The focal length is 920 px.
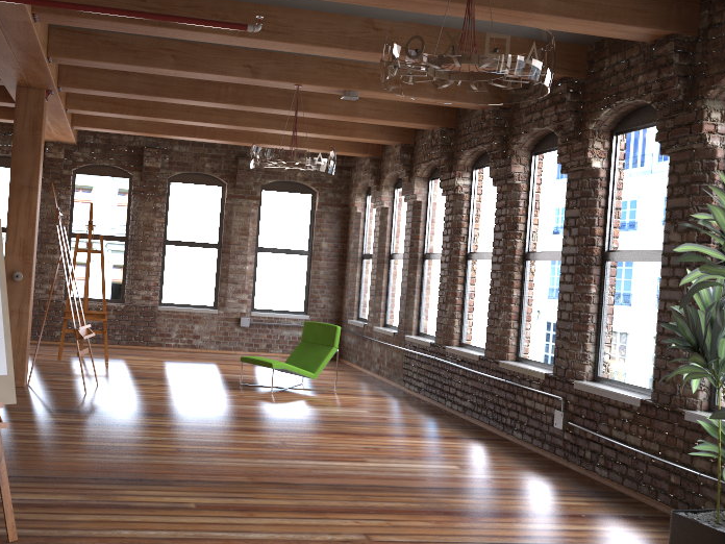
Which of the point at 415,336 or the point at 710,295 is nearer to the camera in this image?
the point at 710,295

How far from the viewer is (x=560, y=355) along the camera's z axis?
25.5ft

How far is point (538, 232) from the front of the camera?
347 inches

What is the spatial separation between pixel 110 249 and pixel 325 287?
3.49m

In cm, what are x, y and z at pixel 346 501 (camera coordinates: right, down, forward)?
(-10, 142, 572)

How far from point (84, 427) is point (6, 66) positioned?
342 centimetres

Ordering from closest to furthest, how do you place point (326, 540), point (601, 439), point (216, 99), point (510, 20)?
point (510, 20) → point (326, 540) → point (601, 439) → point (216, 99)

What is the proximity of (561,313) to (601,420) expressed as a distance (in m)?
1.07

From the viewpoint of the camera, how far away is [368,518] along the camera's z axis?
5371 mm

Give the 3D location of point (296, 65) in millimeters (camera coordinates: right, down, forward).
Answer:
(-611, -1904, 8487)

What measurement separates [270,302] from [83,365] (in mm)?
4045

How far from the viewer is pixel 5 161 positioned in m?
13.9

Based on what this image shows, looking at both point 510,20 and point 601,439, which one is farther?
point 601,439

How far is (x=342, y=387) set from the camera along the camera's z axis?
11470 millimetres

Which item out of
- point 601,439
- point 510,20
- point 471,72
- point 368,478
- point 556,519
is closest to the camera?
point 510,20

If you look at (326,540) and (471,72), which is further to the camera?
(326,540)

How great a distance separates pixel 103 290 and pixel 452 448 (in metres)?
6.28

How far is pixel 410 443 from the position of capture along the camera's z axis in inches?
313

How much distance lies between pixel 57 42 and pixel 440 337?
205 inches

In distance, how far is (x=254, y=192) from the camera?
14696 millimetres

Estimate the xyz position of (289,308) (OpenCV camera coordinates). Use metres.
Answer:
(-1.21, 0.61, 15.06)

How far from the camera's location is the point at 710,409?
6115mm

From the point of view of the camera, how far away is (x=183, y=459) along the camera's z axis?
21.4ft
